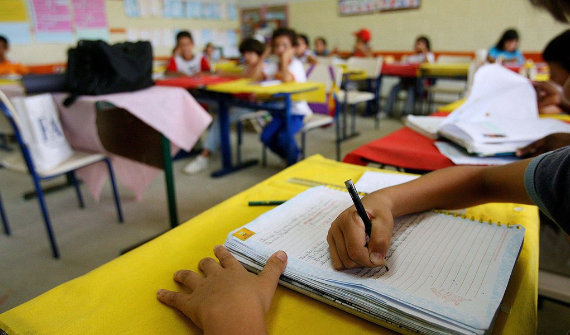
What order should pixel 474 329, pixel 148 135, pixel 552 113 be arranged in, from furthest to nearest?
pixel 148 135 > pixel 552 113 > pixel 474 329

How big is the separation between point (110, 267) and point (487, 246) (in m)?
0.53

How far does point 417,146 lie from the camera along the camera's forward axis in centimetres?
108

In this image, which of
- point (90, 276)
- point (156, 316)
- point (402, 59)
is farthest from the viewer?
point (402, 59)

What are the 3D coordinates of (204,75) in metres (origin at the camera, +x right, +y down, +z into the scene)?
(-0.80, -0.92, 3.63)

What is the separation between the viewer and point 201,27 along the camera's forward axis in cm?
702

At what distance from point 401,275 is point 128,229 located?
1971 mm

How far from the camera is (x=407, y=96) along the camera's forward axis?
527 cm

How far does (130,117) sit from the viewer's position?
194cm

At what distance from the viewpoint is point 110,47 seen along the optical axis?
5.85ft

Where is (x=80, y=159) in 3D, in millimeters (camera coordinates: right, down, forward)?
(-1025, -41, 1827)

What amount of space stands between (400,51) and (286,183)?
6.17 meters

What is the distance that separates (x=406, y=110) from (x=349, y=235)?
515 centimetres

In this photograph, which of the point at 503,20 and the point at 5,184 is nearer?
the point at 5,184

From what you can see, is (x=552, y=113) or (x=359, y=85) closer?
(x=552, y=113)

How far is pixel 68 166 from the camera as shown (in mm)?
1750

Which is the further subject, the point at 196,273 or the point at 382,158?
the point at 382,158

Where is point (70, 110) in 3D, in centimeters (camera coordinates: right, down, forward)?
(-104, -27, 176)

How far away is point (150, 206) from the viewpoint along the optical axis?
242 centimetres

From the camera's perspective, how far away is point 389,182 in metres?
0.79

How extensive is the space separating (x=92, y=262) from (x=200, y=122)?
0.87 m

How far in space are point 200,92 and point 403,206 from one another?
2821mm

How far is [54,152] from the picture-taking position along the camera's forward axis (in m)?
1.74
